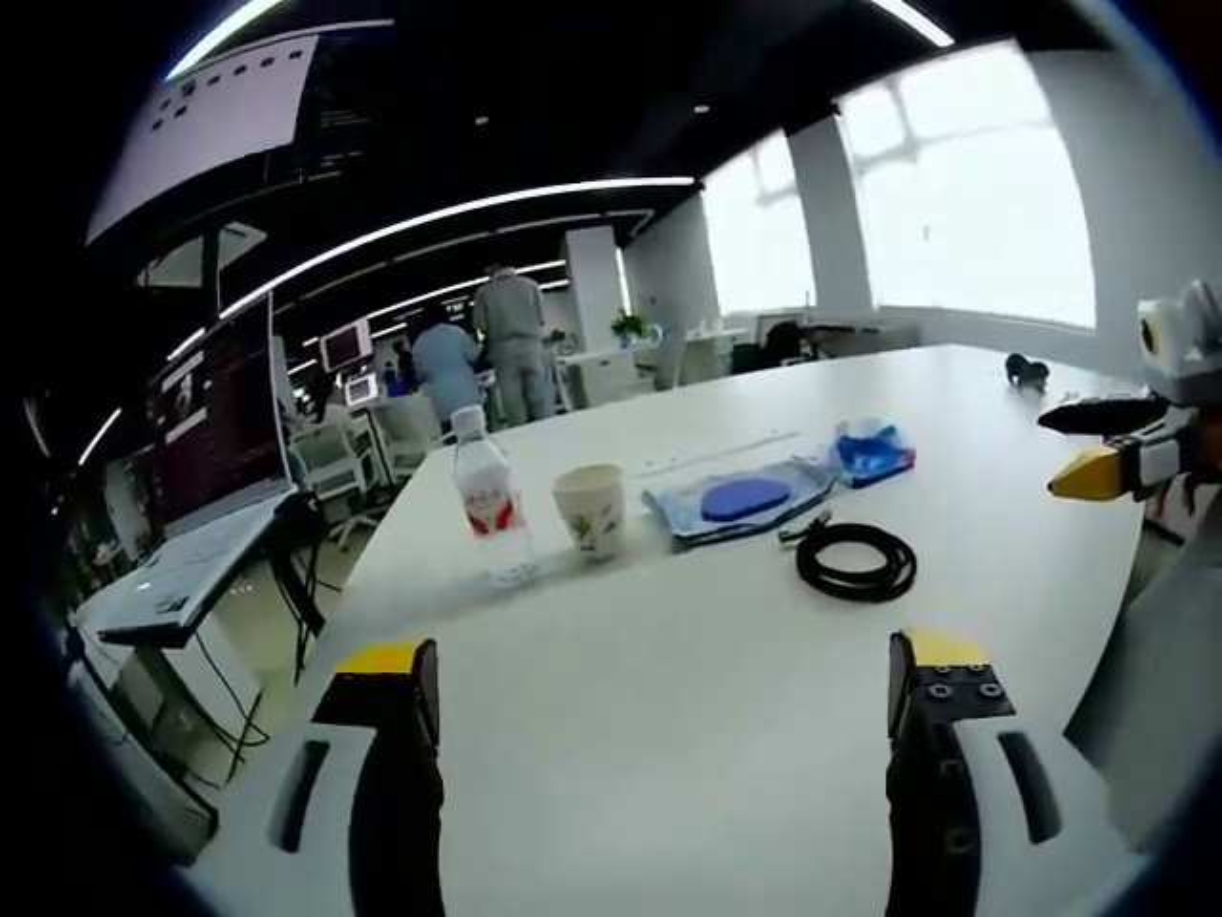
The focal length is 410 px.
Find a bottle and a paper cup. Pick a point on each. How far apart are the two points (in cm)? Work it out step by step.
Bottle: at (482, 467), depth ≈ 33.8 cm
Paper cup: at (587, 495), depth ≈ 36.8 cm
Difference across the image ≈ 9.5 cm
Depth difference = 36.8 - 33.8 = 3.0 cm
Distance = √(difference across the image² + depth difference²) = √(9.5² + 3.0²) = 10.0 cm
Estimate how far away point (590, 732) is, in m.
0.211
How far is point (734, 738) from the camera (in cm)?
19.4
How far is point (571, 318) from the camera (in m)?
5.773
